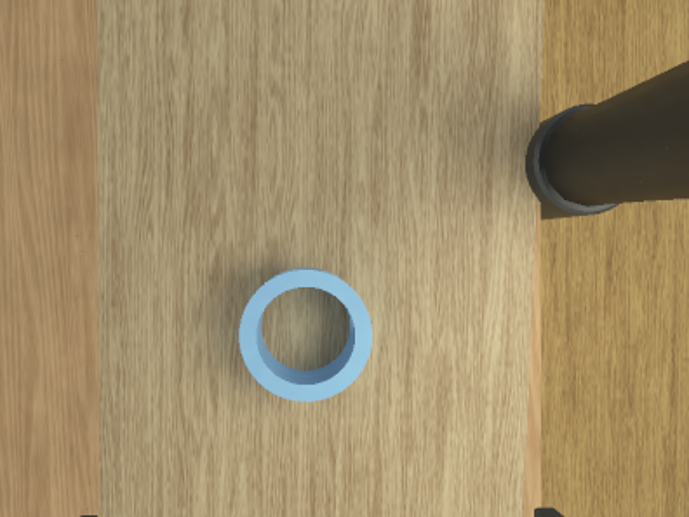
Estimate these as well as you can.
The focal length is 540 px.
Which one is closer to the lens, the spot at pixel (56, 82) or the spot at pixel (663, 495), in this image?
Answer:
spot at pixel (56, 82)
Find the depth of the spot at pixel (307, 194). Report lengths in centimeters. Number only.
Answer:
45.7
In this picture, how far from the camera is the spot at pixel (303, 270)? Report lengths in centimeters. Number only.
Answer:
41.0
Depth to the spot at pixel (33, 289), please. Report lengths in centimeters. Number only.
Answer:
44.2
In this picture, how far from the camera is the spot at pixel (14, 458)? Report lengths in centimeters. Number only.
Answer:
44.4
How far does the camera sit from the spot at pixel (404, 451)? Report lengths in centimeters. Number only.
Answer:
46.9
